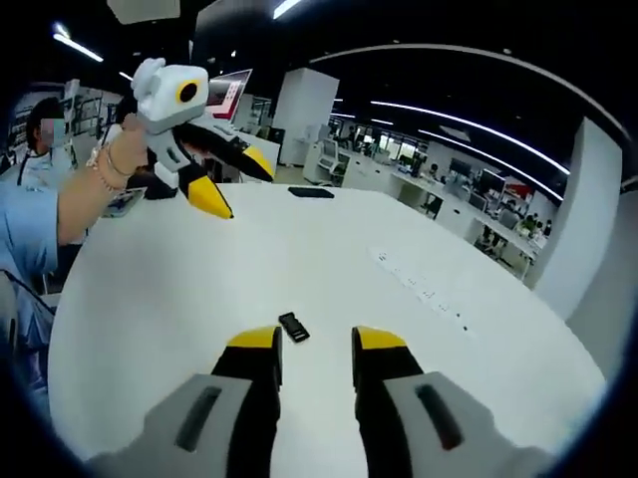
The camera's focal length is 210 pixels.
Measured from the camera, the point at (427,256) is 50 cm away.
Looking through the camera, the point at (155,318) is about 18 cm away.
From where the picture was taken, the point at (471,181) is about 330 cm away.
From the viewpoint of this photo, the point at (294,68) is 352 cm away.
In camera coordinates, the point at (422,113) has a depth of 384 cm.
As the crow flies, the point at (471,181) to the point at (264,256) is 446 cm.
